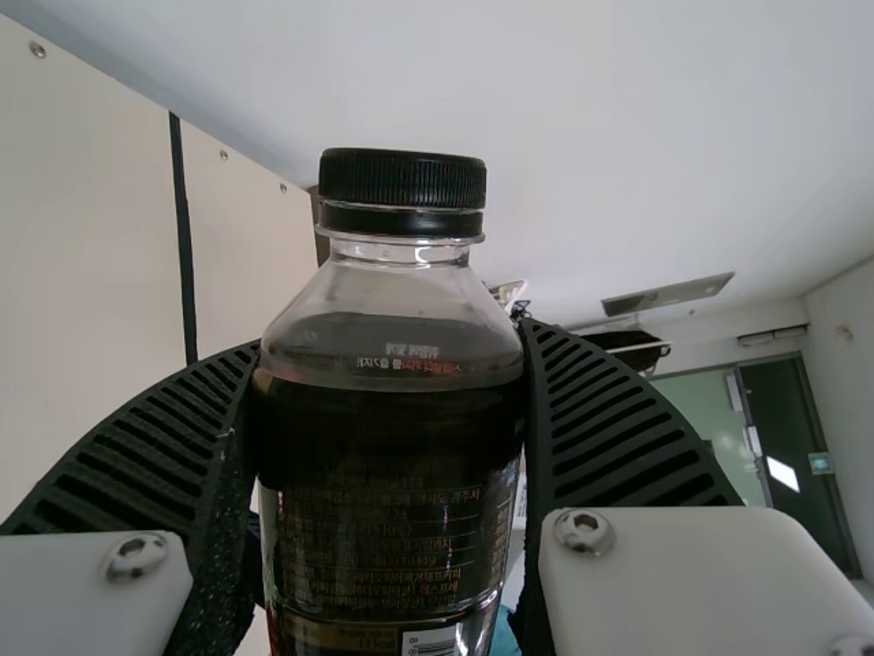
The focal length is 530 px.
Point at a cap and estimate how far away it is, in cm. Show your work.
Position in the image: (380, 192)
Edge pixels: (399, 236), (404, 153)
Span in the image = sqrt((404 - 399)^2 + (236 - 153)^2) = 83 px
Real span: about 1.6 cm
Depth = focal length * real span / span in the image = 530 * 1.6 / 83 = 10.2 cm
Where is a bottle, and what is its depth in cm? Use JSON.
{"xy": [387, 406], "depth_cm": 9.4}
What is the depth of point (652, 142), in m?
0.91
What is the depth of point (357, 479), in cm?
9.8
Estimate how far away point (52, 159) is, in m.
0.50
